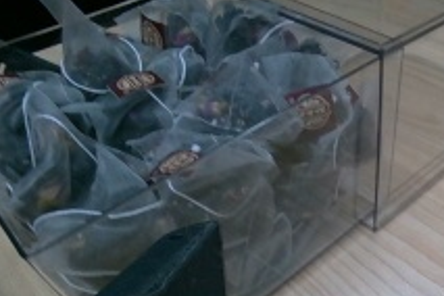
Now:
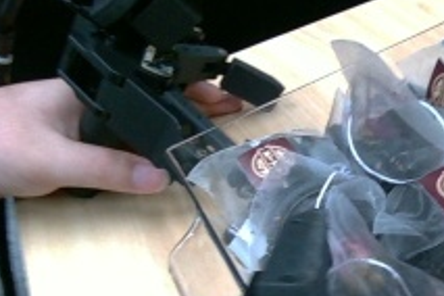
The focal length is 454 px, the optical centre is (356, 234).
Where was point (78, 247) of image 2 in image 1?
out of view
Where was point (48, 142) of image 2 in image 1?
out of view
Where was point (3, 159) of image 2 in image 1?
out of view
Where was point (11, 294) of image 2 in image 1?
out of view
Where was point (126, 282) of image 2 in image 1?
out of view
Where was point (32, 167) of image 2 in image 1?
out of view
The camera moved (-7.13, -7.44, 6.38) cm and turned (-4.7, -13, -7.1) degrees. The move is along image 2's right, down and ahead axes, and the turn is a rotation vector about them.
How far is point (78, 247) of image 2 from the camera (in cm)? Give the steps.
Same point in image 1: out of view, so can't triangulate
Estimated depth: about 26.5 cm
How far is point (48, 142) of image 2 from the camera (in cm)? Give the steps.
Same point in image 1: out of view, so can't triangulate
Estimated depth: about 24.2 cm
